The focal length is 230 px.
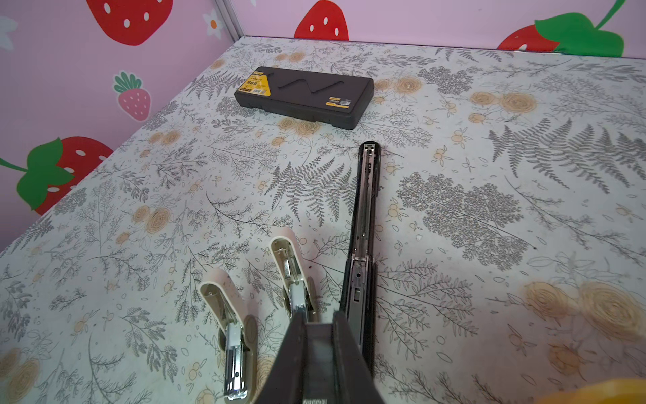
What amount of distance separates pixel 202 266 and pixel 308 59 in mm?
427

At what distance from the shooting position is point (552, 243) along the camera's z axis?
0.21 m

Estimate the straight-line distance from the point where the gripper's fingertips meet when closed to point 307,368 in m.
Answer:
0.02

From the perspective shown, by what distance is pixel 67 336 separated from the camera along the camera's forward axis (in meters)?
0.27

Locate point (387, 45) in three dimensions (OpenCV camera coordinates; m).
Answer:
(0.133, -0.277, 0.444)

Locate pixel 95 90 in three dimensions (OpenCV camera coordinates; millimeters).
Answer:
(-455, -203, 460)

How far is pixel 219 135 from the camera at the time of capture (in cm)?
41.0

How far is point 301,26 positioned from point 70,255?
2.011 feet

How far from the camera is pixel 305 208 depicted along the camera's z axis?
0.952 ft

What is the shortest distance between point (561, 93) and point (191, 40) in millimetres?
748

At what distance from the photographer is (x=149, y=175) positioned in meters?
0.40

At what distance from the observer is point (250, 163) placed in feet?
1.17

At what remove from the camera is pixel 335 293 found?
0.752ft

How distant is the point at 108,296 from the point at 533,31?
708 millimetres

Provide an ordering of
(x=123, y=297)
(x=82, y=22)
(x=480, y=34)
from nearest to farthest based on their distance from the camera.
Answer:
(x=123, y=297) < (x=480, y=34) < (x=82, y=22)

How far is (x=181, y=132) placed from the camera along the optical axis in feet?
1.45

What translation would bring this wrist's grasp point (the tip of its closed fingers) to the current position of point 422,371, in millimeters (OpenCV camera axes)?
(85, 83, 89)

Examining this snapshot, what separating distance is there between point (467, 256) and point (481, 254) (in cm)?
1.2

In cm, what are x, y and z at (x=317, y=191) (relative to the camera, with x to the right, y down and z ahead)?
(-0.3, -0.6, 29.9)

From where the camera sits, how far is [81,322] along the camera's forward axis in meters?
0.28

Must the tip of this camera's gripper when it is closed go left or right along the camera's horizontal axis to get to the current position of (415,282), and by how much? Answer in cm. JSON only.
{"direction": "right", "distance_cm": 9.4}

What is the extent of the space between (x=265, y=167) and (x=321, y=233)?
139 millimetres

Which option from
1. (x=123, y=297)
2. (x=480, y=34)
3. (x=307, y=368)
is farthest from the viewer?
(x=480, y=34)

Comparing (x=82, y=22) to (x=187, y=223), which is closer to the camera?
(x=187, y=223)

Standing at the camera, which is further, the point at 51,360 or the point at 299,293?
the point at 51,360

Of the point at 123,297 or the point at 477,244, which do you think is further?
the point at 123,297

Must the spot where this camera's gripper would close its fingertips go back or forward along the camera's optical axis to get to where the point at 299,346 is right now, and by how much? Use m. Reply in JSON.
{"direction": "back", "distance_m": 0.021}
